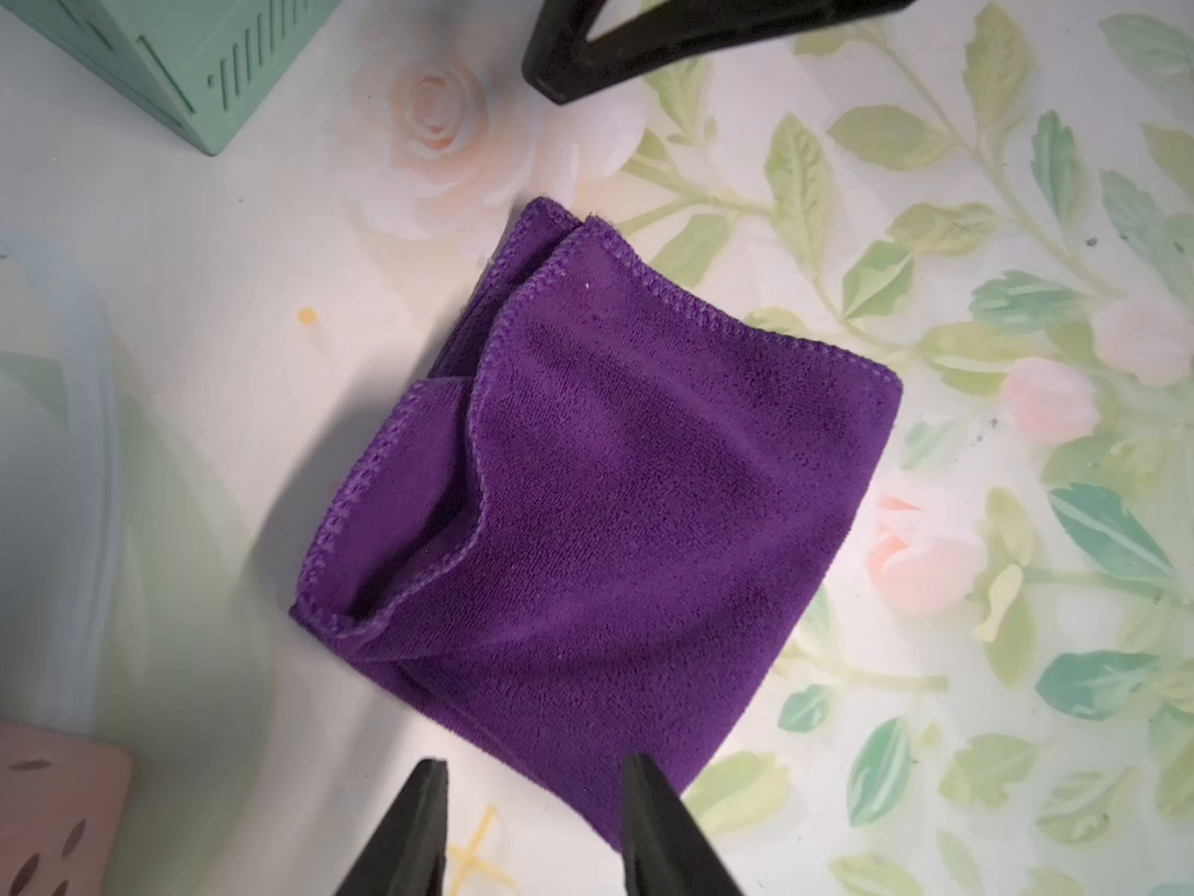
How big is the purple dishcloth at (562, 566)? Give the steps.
Actual size: about 15.8 cm
Opposite edges: (454, 730), (729, 316)
Size in pixels = sqrt((729 - 454)^2 + (730 - 316)^2) = 497 px
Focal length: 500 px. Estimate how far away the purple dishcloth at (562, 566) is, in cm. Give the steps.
Depth = focal length * actual size / size in pixels = 500 * 15.8 / 497 = 15.9 cm
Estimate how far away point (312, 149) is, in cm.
17.4
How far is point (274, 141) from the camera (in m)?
0.17
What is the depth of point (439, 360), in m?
0.17
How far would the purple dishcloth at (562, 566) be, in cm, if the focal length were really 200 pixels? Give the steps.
Depth = focal length * actual size / size in pixels = 200 * 15.8 / 497 = 6.4 cm
